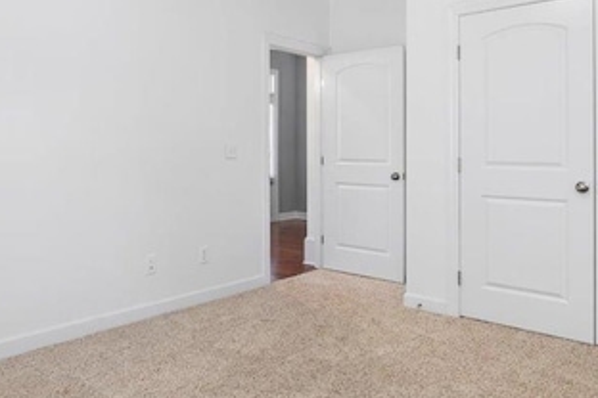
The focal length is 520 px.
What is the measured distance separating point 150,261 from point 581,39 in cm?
302

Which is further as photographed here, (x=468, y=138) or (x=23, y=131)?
(x=468, y=138)

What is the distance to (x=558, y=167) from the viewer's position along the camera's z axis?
3475 mm

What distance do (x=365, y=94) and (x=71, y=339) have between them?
3.16 meters

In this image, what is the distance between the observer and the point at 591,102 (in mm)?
3331

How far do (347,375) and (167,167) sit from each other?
1.83m

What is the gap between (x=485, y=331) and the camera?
3.57m

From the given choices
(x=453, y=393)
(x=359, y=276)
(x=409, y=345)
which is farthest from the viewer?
(x=359, y=276)

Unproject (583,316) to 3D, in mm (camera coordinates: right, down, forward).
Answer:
(1639, 678, 3453)

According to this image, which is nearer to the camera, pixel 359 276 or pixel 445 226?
pixel 445 226

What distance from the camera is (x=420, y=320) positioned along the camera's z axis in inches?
147

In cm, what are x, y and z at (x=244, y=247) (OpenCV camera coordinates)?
(-48, 39, 431)

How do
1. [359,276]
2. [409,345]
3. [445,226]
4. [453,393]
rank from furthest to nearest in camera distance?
[359,276]
[445,226]
[409,345]
[453,393]

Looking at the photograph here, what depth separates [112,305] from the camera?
10.9 feet

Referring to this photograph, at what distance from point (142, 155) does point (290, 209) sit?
537 centimetres

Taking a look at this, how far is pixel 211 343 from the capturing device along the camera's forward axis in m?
3.16

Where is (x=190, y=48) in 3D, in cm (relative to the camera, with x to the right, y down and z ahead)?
(-82, -112, 374)

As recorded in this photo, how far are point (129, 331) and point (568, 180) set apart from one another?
112 inches

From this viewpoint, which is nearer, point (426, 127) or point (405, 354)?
point (405, 354)

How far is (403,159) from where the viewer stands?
15.2 ft

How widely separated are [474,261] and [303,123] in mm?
5363

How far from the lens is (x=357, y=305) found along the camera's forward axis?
13.3 feet

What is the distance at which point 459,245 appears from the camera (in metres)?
3.84
